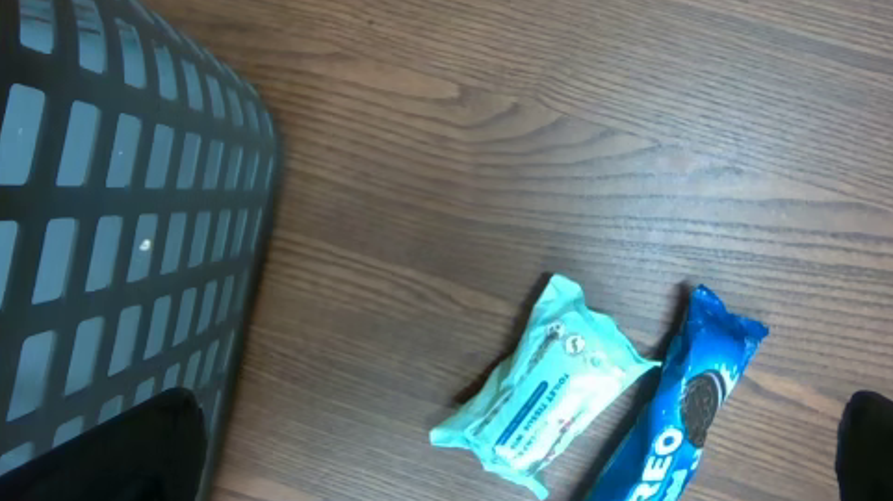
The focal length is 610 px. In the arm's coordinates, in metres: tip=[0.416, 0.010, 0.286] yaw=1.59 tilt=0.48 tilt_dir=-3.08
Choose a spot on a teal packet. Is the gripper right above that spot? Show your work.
Teal packet: at (574, 364)
Spot straight below the gripper: (521, 273)
Offset right in the image ≈ 0.032 m
Offset up in the image ≈ -0.051 m
Image right, in the arm's axes = (cos(yaw), sin(yaw)) = (cos(1.59), sin(1.59)) = (-0.019, 1.000)
Image up, in the arm's axes = (-sin(yaw), cos(yaw)) = (-1.000, -0.019)
Move = offset right × image right + offset up × image up = 0.032 × (-0.019, 1.000) + (-0.051) × (-1.000, -0.019) = (0.050, 0.033) m
Goal = tip + move = (0.416, 0.010) + (0.050, 0.033) = (0.466, 0.043) m
Distance to move = √(0.050² + 0.033²) = 0.060 m
Lined up (within 0.02 m)? 0.060 ≥ 0.02, so no
